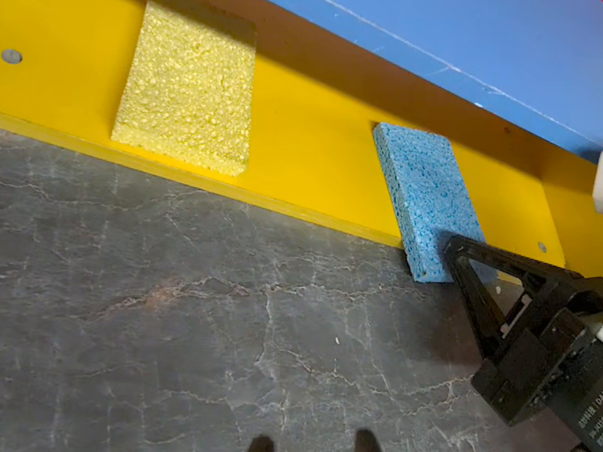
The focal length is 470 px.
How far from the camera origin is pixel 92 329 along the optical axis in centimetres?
23.0

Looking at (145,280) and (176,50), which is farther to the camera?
(176,50)

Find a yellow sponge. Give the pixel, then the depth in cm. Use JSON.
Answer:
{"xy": [187, 85], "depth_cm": 28.4}

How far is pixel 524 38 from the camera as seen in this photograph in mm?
267

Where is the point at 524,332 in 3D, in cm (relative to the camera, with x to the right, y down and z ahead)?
(11.3, 5.0, 24.1)

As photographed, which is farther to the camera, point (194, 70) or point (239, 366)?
point (194, 70)

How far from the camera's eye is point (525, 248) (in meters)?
0.412

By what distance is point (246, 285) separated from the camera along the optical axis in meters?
0.279

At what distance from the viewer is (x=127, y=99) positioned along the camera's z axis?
25.9cm

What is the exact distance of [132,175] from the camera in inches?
10.75

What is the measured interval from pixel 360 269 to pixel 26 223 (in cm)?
19.9

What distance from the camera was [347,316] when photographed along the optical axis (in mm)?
304

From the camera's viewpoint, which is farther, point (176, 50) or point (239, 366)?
point (176, 50)

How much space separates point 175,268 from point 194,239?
0.80 inches

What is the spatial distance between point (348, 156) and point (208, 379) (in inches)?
7.04

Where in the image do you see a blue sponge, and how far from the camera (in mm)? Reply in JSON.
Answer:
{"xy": [425, 200], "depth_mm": 351}

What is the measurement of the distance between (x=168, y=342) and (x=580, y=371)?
0.206m

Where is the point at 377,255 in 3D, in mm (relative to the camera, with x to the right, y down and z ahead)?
(54, 19, 339)

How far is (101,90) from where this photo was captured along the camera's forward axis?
0.271 meters
